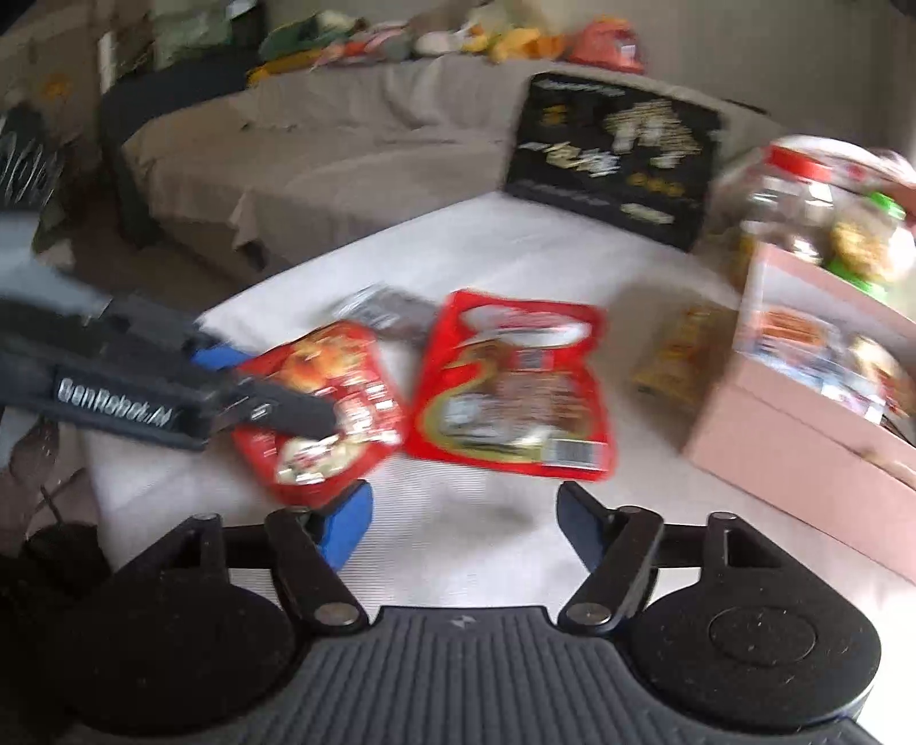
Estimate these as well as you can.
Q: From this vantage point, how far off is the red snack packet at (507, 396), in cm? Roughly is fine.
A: Roughly 21 centimetres.
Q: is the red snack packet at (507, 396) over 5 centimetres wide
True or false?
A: true
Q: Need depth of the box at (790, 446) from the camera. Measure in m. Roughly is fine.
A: The camera is 0.15 metres from the box at (790, 446).
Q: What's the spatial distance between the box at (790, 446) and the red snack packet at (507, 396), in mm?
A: It's about 141 millimetres.
